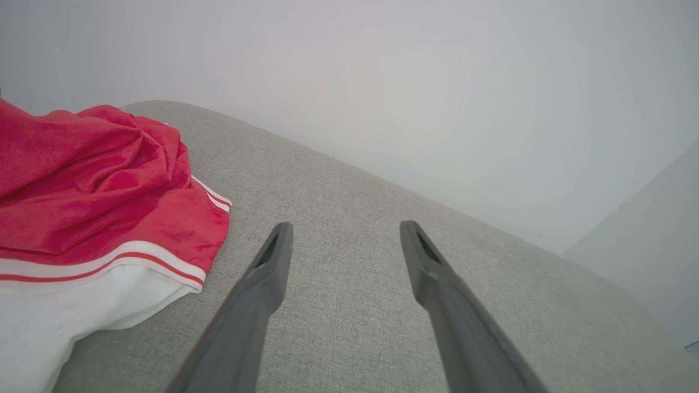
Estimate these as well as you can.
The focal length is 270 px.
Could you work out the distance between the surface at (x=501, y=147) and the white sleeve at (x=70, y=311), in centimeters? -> approximately 68.8 cm
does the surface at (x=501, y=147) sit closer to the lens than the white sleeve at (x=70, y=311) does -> nope
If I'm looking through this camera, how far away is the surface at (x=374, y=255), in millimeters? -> approximately 288 mm
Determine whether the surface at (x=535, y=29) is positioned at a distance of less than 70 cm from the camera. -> yep
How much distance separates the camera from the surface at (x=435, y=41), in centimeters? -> approximately 47.8 cm
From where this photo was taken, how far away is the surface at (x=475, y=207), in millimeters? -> approximately 679 mm
